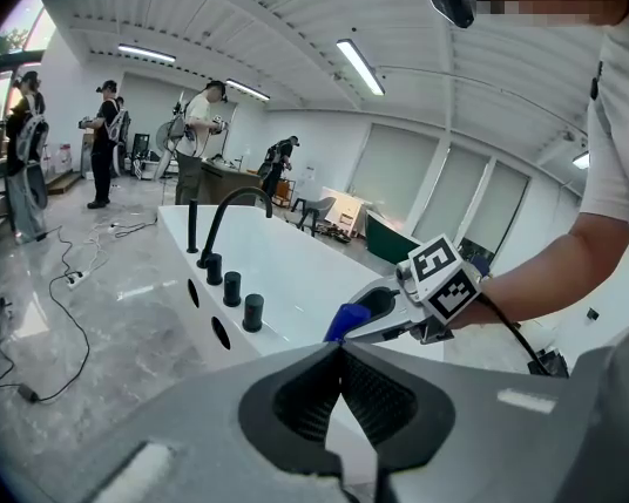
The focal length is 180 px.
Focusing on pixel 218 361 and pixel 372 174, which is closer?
pixel 218 361

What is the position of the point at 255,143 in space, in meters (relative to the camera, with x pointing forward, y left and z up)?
(5.463, 2.062, 3.648)

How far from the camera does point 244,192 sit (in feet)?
1.746

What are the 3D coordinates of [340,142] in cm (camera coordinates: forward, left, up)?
(388.5, -58.6, 264.3)

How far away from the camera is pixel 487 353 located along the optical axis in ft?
4.036

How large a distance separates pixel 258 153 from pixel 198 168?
15.029 ft

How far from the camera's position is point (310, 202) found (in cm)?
214.1

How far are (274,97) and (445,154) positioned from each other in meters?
4.524

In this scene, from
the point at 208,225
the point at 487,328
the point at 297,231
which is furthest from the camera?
the point at 487,328

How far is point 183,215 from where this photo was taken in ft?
2.811

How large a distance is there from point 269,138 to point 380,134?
357.0cm

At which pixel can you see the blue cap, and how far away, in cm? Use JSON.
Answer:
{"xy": [345, 321], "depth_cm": 24.2}

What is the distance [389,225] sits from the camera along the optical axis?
126.17 inches

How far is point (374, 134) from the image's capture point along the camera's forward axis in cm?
345.9

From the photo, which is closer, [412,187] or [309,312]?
[309,312]

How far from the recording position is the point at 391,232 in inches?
113.59

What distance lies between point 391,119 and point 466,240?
3.000 metres

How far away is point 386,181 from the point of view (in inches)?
138.18
